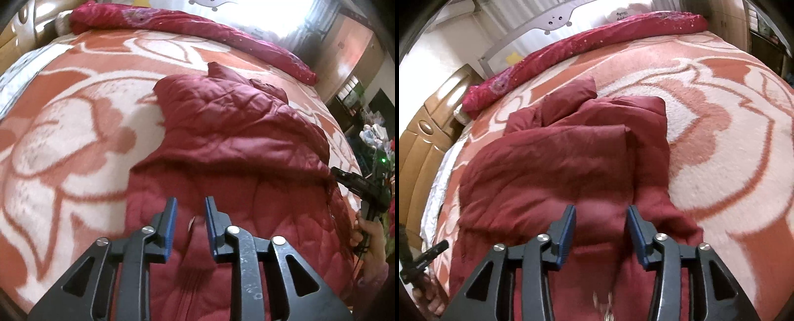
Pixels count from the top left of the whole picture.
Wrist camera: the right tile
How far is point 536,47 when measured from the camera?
43.65 inches

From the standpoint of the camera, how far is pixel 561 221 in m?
0.095

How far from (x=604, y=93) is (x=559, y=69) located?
439 millimetres

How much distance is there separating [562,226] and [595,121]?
11.9 centimetres

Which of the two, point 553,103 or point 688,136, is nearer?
point 688,136

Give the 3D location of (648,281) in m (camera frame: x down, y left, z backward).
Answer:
(0.089, -0.039, -0.092)

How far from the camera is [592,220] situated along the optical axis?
119mm

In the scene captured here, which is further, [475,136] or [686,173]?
[475,136]

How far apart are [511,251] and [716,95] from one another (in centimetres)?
37.6

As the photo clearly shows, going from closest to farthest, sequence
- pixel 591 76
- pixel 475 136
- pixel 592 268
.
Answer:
pixel 592 268 < pixel 591 76 < pixel 475 136

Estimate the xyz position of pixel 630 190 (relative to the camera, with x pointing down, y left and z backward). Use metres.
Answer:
(0.019, -0.029, -0.137)

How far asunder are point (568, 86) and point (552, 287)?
337 mm

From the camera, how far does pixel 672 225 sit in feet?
0.365

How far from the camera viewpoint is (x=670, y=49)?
0.364 metres

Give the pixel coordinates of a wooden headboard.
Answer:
(421, 148)

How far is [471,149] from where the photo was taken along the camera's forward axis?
0.526 meters

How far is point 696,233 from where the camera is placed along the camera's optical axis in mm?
103

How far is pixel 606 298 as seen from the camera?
0.100 meters
